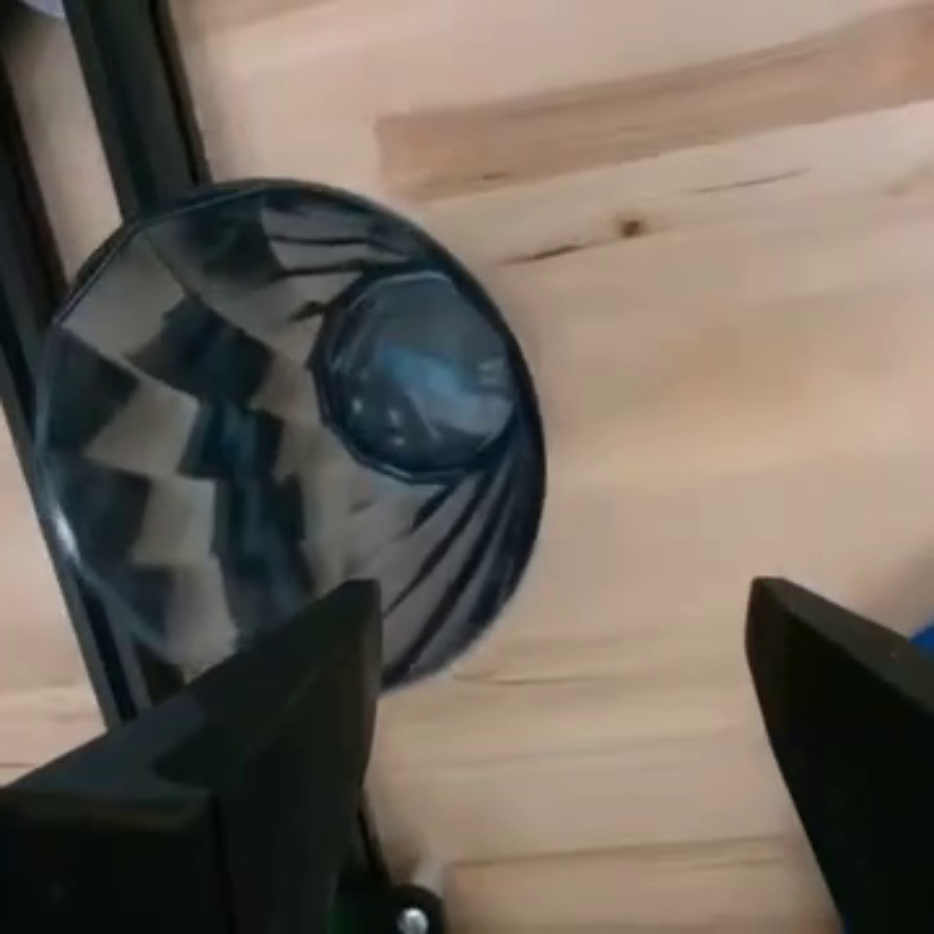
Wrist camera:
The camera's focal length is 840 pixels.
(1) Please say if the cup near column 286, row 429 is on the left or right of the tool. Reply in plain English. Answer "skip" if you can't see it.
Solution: Left, judging by the image.
